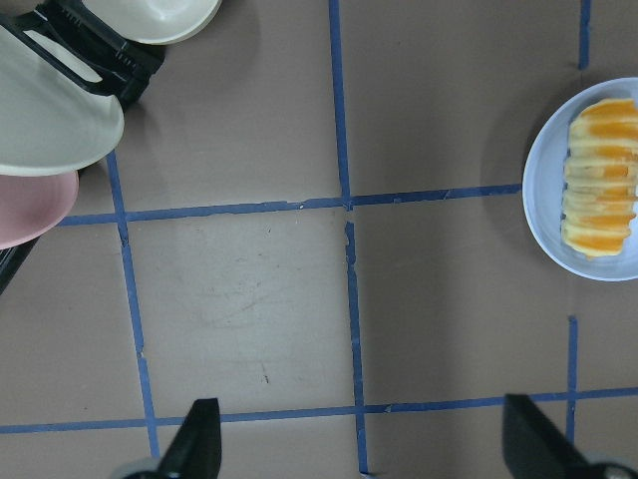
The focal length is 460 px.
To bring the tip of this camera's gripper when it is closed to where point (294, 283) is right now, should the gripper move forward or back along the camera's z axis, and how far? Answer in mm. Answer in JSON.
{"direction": "forward", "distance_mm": 342}

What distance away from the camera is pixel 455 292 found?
0.504 metres

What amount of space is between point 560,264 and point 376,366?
0.222m

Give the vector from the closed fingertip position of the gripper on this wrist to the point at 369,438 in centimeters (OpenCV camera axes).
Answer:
(4.3, 17.1, 37.6)

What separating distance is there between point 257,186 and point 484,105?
0.805ft

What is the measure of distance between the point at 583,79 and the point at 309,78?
0.275 m

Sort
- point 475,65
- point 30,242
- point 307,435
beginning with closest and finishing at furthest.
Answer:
1. point 475,65
2. point 30,242
3. point 307,435

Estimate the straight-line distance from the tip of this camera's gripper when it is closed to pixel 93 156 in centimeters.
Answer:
33.6

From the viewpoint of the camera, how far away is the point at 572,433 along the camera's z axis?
0.533 meters

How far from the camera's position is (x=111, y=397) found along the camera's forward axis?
20.79 inches

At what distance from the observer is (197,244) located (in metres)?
0.495

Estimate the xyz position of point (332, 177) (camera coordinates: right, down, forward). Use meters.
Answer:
(0.011, -0.067, 0.481)

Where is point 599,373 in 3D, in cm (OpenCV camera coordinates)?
(31.3, 14.9, 52.0)

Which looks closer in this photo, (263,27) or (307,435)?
(263,27)

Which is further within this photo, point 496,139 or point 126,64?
point 496,139

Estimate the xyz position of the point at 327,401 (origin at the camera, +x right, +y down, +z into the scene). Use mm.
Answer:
(7, 183, 528)

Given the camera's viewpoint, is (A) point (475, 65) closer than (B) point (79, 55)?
No

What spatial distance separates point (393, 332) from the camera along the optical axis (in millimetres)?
512

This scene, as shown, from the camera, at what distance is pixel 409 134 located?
472mm

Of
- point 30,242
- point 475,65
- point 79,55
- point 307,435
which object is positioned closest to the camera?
point 79,55

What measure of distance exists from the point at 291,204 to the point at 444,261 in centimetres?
17.5

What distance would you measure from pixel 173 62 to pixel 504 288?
0.418m

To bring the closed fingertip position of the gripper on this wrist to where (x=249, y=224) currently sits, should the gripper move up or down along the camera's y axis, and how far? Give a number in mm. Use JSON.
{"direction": "up", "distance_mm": 76}

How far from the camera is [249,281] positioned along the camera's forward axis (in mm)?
502

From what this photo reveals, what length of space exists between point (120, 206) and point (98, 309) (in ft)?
0.391

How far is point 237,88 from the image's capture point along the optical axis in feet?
1.525

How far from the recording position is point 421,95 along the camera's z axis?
46.5 cm
